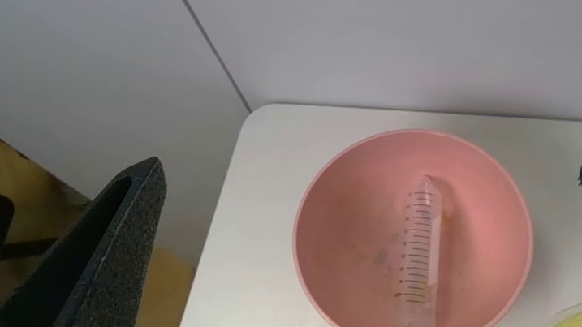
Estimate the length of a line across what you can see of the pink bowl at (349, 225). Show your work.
Real span ≈ 14.8 cm
Edge pixels: (294, 241), (532, 241)
Span in pixels = 532 - 294 = 238 px
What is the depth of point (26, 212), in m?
1.395
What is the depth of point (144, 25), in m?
0.412
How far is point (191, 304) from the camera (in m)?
0.425
